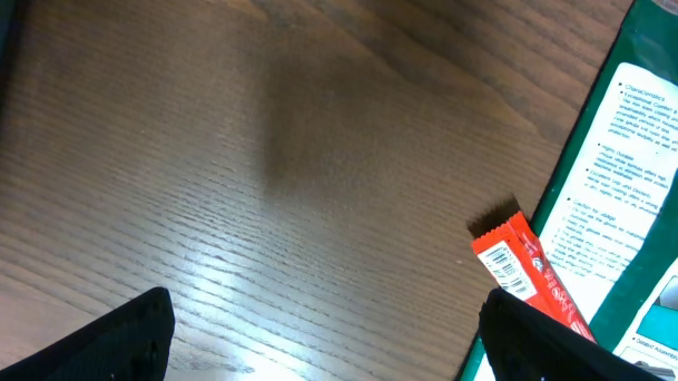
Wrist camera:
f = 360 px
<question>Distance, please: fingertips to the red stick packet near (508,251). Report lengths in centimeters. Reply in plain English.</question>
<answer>From the end effector fingertips to the red stick packet near (508,251) it is 13.7 cm.</answer>
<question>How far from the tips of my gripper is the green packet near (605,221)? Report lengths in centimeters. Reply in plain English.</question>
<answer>Distance from the fingertips to the green packet near (605,221): 18.3 cm.</answer>
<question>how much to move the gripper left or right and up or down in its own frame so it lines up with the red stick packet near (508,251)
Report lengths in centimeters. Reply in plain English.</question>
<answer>Aligning the claw with the red stick packet near (508,251) in the gripper's own frame takes 9.8 cm to the right and 4.5 cm down.</answer>
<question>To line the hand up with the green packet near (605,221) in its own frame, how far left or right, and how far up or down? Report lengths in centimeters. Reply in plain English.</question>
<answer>To center the green packet near (605,221) on the tool axis, the gripper moves 15.3 cm to the right and 3.3 cm down.</answer>
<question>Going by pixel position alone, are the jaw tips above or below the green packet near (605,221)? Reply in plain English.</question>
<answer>The jaw tips appear below the green packet near (605,221) in the image.</answer>
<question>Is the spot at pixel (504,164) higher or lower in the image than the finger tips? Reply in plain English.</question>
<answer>In the image, the spot at pixel (504,164) appears higher than the finger tips.</answer>
